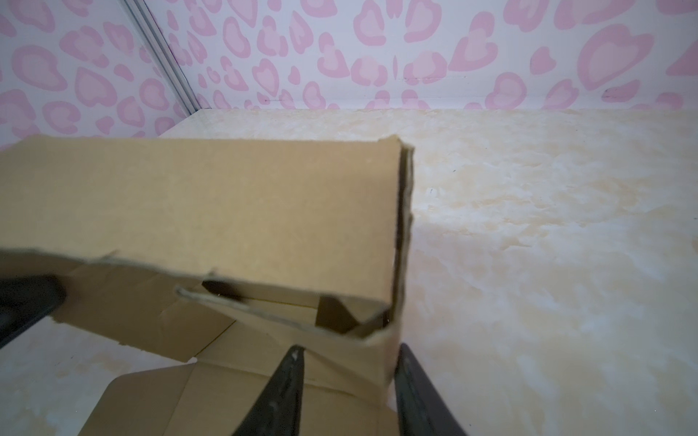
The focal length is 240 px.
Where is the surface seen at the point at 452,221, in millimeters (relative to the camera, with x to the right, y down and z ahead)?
(114, 2, 264)

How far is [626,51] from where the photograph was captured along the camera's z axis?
0.333 m

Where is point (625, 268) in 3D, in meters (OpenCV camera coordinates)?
(0.230, 0.038, 0.202)

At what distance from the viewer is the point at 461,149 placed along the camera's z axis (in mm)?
348

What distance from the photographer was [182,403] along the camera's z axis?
170 millimetres

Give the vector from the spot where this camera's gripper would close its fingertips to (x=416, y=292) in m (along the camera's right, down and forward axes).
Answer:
(0.063, 0.011, 0.123)

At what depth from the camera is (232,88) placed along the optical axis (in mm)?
629

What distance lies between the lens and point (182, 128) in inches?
23.50

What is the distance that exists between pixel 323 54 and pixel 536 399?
559 mm

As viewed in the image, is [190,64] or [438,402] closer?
[438,402]

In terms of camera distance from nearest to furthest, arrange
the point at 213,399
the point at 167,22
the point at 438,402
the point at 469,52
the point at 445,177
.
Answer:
the point at 438,402
the point at 213,399
the point at 445,177
the point at 469,52
the point at 167,22

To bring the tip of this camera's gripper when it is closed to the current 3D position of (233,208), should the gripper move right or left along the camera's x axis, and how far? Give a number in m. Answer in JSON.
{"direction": "left", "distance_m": 0.030}

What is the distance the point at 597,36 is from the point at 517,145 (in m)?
0.180

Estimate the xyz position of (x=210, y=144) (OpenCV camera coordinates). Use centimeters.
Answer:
(-4.9, -2.5, 8.7)

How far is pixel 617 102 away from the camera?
36.8 centimetres

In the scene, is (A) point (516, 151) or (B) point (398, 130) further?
(B) point (398, 130)

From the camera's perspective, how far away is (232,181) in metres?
0.073

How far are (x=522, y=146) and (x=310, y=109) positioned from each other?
1.313ft

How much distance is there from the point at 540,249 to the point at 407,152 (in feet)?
0.747

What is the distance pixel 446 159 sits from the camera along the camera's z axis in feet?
1.109

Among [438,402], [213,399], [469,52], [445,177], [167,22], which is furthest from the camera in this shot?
[167,22]

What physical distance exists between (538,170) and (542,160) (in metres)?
0.022

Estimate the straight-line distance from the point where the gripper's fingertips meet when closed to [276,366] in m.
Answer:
0.106

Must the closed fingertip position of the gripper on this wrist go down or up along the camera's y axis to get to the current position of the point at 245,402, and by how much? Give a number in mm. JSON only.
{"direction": "down", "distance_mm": 66}

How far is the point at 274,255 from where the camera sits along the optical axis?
0.055 meters

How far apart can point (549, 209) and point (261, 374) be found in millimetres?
304

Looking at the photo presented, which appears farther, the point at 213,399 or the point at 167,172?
the point at 213,399
